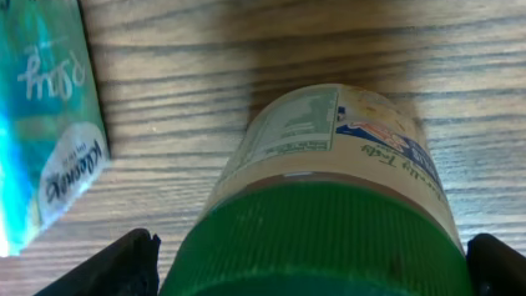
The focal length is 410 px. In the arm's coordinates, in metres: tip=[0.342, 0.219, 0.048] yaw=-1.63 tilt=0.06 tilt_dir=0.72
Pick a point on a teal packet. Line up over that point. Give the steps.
Teal packet: at (18, 144)
Where the gripper would land: (330, 145)
Gap right in the image ≈ -0.078 m
Gap up in the image ≈ 0.020 m
Image right, in the arm's axes = (cos(yaw), sin(yaw)) = (cos(-1.63), sin(-1.63)) = (-0.059, -0.998)
Image up, in the arm's axes = (-sin(yaw), cos(yaw)) = (0.998, -0.059)
Move = gap right · image right + gap up · image up = -0.078 · (-0.059, -0.998) + 0.020 · (0.998, -0.059) = (0.025, 0.077) m
Target = tip + move = (0.342, 0.219) + (0.025, 0.077) = (0.367, 0.296) m
Distance to move = √(0.025² + 0.077²) = 0.081 m
Lined up before the move (within 0.02 m)? 0.081 ≥ 0.02, so no
